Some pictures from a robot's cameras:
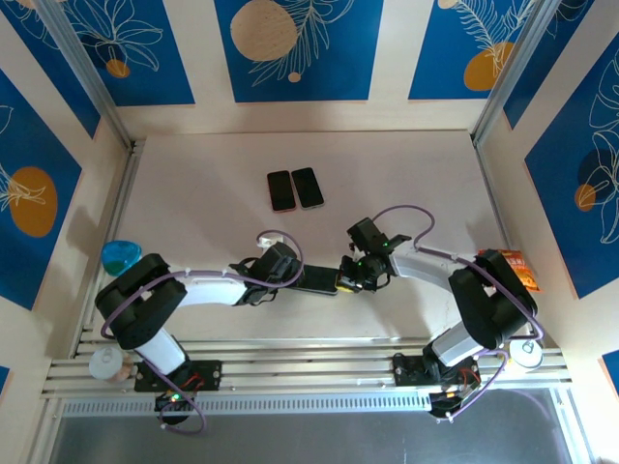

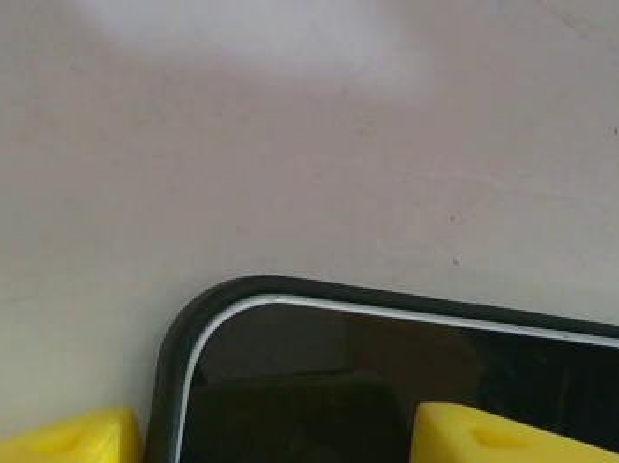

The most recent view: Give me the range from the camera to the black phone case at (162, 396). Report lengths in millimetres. It's 93 millimetres away.
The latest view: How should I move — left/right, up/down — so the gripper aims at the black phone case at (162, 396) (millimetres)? 15 millimetres to the left and 5 millimetres up.
